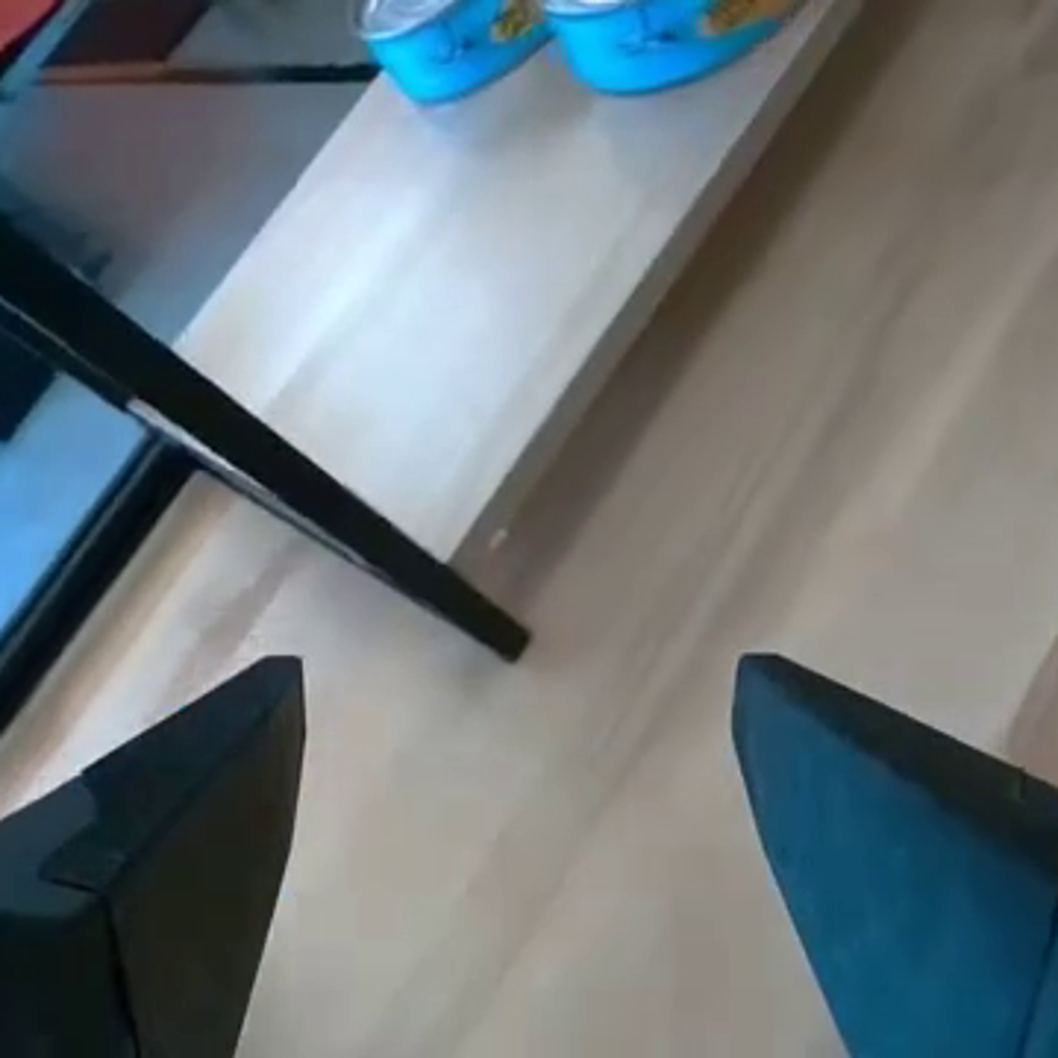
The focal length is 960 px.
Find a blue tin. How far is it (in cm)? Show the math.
Position in the image: (448, 45)
Edge pixels: (374, 51), (533, 51)
Size in pixels = 533 − 374 = 159 px
Actual size ≈ 5.8 cm
Distance from the camera = focal length × actual size ÷ size in pixels = 960 × 5.8 ÷ 159 = 35.0 cm
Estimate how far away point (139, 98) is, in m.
3.37
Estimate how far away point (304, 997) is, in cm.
25.7
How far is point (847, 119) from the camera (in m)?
0.30
